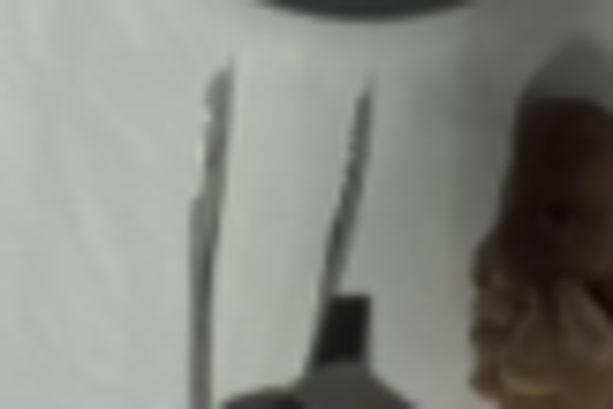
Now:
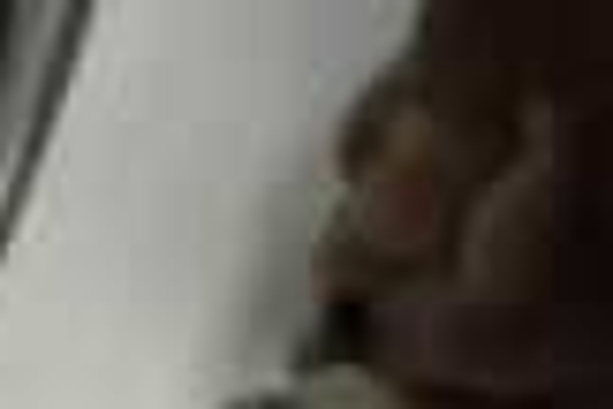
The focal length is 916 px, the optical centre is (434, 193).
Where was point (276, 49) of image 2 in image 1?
[435, 237]
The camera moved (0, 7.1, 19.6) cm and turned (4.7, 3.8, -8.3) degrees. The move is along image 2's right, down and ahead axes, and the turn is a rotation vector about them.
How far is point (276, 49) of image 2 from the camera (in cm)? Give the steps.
In image 1: (435, 237)
Lens distortion: small
Without the rotation = (435, 237) rotated by (-4.7, -3.8, 8.3) degrees = (362, 308)
Parallax in y = 308 - 49 = 259 px
Pixels from centre = 308 - 193 = 115 px
Depth = (focal length · move down - pixels from centre · move ahead) / parallax = (916 · 7.1 - 115 · 19.6) / 259 = (6503.6 - 2254) / 259 = 4249.6 / 259 = 16.4 cm
